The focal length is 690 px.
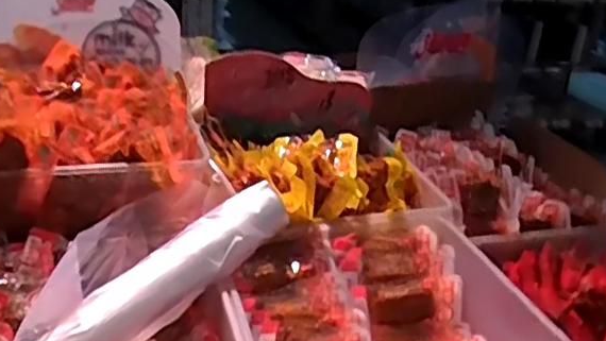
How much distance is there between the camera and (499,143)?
3.579ft

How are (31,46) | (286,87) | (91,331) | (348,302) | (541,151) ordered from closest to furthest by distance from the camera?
(91,331) < (348,302) < (31,46) < (286,87) < (541,151)

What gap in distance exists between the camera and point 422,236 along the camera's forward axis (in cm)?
84.2

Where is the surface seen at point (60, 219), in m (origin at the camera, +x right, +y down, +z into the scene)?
(-0.270, 0.054, 0.752)

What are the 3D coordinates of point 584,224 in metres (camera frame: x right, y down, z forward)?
(0.416, 0.080, 1.033)

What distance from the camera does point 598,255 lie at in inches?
37.85

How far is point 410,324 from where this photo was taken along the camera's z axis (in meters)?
0.768

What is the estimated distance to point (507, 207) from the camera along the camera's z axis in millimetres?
987

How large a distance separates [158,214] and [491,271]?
374 millimetres

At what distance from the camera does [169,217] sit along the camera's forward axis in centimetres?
76.7

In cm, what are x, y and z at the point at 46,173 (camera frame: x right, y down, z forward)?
(-27.2, 0.3, 71.7)

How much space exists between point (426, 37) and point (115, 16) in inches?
19.67

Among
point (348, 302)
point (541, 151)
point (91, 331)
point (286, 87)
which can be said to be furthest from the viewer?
point (541, 151)

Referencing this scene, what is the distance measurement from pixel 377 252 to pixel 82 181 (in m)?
0.349

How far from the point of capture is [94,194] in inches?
29.68

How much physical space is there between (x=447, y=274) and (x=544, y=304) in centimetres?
16.3

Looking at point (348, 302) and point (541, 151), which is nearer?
point (348, 302)

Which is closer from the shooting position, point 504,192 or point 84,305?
point 84,305

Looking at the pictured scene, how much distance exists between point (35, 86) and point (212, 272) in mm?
337

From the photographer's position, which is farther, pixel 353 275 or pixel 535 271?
pixel 535 271

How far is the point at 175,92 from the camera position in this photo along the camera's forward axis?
2.802 ft

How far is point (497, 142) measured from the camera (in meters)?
1.095

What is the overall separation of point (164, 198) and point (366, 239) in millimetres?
246
